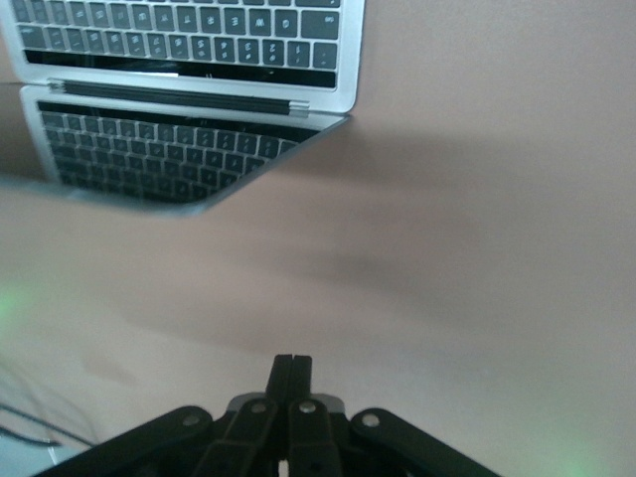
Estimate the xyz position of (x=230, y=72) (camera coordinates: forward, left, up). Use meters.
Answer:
(0.283, 0.067, 0.124)

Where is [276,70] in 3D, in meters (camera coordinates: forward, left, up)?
(0.274, 0.031, 0.122)

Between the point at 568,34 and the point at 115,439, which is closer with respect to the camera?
the point at 115,439

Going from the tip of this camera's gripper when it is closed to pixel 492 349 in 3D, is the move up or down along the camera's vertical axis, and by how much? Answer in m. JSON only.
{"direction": "down", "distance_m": 0.036}

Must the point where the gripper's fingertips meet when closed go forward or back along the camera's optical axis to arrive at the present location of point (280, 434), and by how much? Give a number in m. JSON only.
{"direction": "back", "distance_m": 0.043}

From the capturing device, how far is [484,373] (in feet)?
1.143

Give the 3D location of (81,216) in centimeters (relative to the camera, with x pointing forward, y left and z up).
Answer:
(39.7, 24.8, 2.5)

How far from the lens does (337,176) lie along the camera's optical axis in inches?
11.96

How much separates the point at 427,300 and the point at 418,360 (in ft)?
0.224

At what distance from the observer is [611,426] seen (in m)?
0.337

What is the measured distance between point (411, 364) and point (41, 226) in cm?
42.1

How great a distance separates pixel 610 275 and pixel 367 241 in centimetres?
18.1

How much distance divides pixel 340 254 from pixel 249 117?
134mm

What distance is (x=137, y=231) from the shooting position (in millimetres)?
385

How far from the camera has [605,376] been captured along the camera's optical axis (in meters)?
0.317

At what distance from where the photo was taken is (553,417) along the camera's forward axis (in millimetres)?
349

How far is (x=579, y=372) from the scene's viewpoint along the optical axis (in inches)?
12.66

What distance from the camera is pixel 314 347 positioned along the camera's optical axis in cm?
38.9

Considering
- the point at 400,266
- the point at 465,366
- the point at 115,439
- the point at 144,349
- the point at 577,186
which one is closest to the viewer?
the point at 115,439

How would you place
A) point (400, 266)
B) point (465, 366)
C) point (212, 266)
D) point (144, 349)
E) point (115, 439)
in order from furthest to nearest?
1. point (144, 349)
2. point (212, 266)
3. point (465, 366)
4. point (400, 266)
5. point (115, 439)

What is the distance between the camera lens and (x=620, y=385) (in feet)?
1.039

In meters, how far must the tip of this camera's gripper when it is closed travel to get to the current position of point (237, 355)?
0.283

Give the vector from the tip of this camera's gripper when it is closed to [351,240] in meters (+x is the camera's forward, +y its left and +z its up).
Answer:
(0.162, -0.037, 0.059)

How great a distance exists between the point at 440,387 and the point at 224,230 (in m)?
0.255

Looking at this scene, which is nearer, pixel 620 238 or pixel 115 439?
pixel 115 439

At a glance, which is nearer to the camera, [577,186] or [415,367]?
[577,186]

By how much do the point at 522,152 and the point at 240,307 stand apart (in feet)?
0.938
